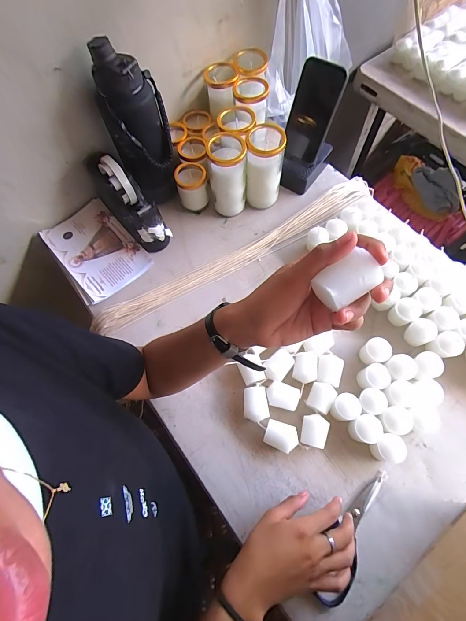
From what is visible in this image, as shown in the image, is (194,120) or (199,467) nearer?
(199,467)

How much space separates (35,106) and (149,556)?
2.074 ft

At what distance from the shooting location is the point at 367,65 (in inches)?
33.25

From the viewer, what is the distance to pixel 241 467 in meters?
0.46

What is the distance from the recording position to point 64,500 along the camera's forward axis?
0.22 m

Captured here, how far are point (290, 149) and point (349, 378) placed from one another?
0.45 meters

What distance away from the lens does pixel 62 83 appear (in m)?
0.48

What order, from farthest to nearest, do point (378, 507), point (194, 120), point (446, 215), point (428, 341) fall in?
point (446, 215), point (194, 120), point (428, 341), point (378, 507)

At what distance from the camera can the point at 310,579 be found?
34.4 centimetres

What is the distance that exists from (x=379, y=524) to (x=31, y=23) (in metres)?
0.85

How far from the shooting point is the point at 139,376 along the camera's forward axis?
1.377 ft

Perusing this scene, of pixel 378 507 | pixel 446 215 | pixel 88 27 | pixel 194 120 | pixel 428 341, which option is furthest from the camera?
pixel 446 215

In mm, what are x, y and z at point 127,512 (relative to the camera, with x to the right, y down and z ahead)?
(-98, 190, 285)

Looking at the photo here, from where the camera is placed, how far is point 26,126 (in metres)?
0.49

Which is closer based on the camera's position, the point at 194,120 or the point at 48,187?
the point at 48,187

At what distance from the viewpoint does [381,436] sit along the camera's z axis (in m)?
0.43

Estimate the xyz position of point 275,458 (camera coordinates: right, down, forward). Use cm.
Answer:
(6.4, 22.4, 46.2)

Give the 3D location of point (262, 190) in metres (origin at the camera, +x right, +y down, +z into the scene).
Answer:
(0.058, -0.237, 0.602)

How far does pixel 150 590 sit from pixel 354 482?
30.6 cm

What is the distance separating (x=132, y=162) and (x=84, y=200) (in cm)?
16.7

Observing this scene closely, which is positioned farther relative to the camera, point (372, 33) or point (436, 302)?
point (372, 33)

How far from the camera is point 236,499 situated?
0.44m

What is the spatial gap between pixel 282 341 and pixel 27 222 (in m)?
0.59
